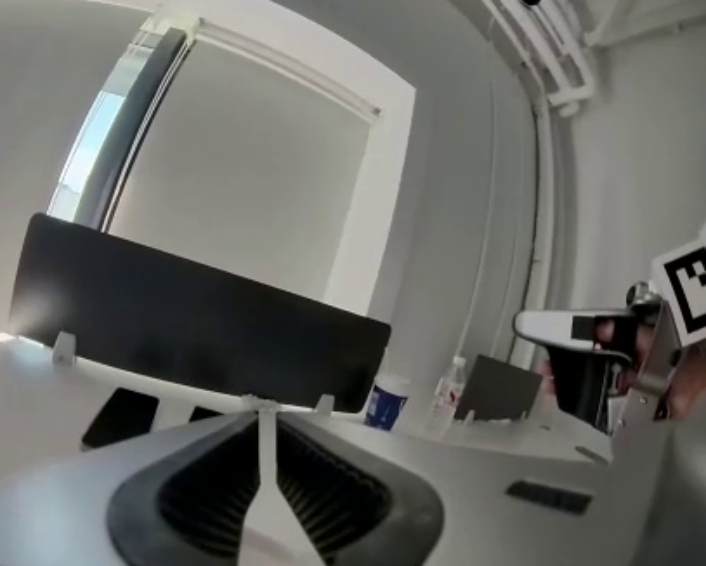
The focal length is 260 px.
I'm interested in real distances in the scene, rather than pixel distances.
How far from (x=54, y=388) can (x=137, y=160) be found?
605mm

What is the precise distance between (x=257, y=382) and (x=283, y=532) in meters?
0.31

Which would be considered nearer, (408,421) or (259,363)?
(259,363)

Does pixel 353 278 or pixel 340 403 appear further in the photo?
pixel 353 278

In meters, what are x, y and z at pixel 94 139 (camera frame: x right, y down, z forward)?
(-0.652, -0.408, 0.427)

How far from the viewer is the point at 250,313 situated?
0.46 metres

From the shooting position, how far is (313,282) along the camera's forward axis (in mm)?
842

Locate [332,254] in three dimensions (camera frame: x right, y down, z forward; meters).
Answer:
(-0.067, -0.096, 0.877)

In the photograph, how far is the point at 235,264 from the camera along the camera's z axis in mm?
688

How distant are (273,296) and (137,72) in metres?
0.79

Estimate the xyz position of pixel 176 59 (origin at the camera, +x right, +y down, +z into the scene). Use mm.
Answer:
(-475, -699, 532)

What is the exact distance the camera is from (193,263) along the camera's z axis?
0.39 m

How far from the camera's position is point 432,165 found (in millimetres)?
867

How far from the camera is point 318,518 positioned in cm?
7.7

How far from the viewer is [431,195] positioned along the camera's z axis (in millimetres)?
861

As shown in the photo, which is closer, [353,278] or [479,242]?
[353,278]

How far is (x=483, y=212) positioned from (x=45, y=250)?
1.34 metres

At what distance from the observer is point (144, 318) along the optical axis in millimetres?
350

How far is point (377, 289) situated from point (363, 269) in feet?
0.27

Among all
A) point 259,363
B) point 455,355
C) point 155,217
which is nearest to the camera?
point 259,363

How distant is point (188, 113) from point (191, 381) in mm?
724

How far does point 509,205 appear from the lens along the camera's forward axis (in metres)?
1.23

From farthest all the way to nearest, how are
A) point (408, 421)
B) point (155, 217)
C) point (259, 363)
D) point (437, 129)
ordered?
point (437, 129) > point (408, 421) > point (155, 217) > point (259, 363)
